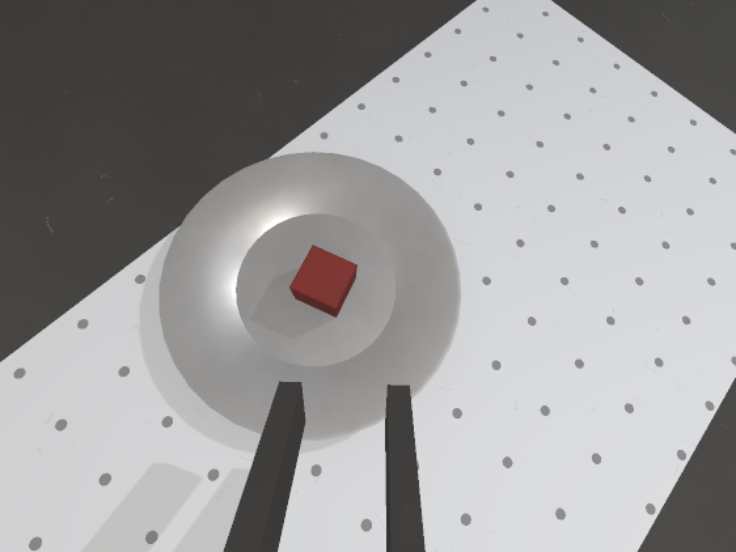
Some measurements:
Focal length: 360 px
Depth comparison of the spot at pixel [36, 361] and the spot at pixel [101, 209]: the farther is the spot at pixel [101, 209].
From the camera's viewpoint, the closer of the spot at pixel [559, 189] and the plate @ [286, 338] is the plate @ [286, 338].
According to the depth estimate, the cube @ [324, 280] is 19cm from the camera.
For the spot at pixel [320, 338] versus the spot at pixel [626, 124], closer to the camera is the spot at pixel [320, 338].
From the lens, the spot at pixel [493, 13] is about 30cm away.
